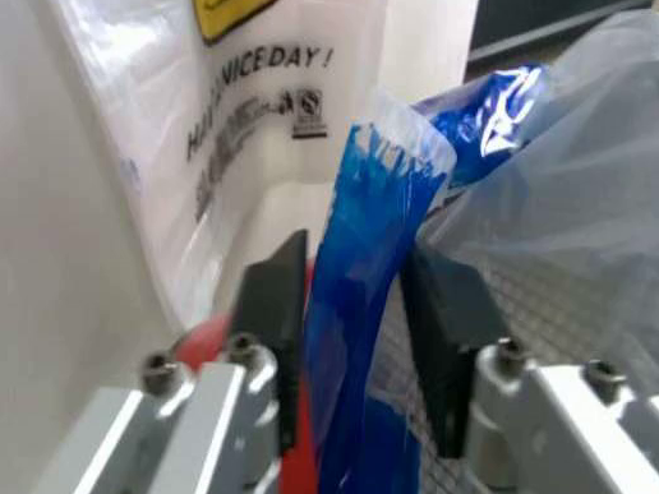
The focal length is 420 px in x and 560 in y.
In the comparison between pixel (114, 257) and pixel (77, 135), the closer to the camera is pixel (77, 135).
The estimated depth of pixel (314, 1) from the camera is 0.361 meters.
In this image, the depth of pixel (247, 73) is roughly 0.381 meters.
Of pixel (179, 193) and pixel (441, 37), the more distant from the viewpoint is pixel (441, 37).
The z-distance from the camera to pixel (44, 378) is 0.348 meters.
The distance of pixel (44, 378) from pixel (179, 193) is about 0.187 meters.
